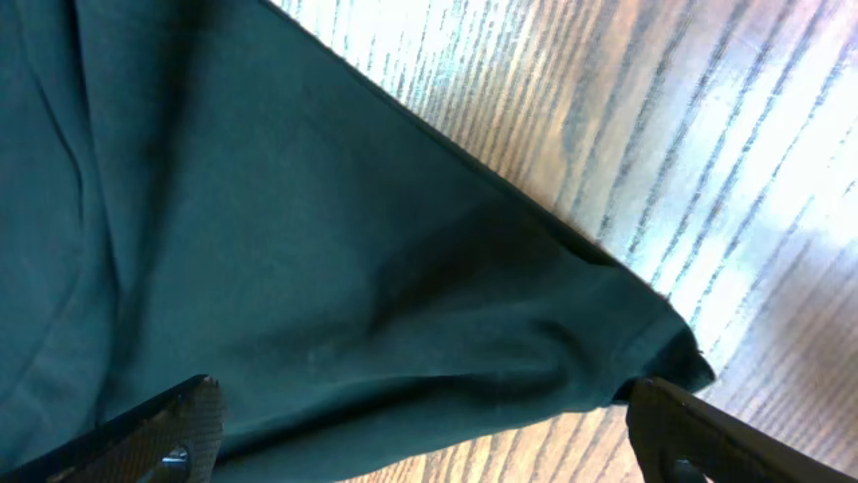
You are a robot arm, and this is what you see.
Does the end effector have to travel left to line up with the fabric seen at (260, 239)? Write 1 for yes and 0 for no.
1

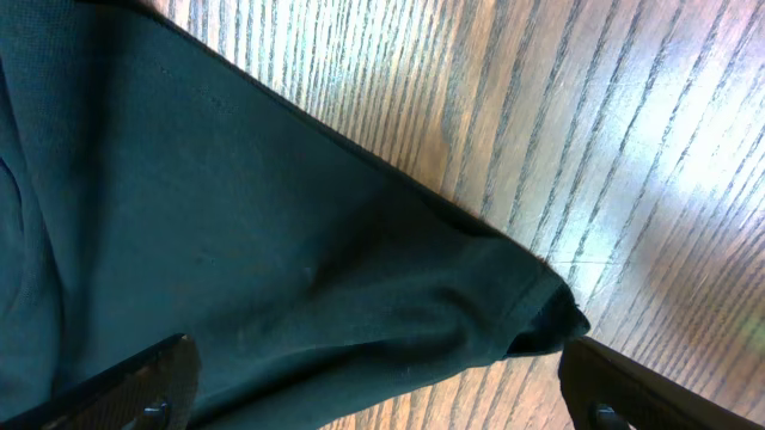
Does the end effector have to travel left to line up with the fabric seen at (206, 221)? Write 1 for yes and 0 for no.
1

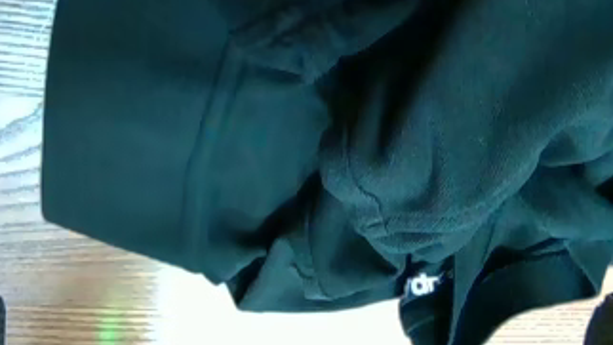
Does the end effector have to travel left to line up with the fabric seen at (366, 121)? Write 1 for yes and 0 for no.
0

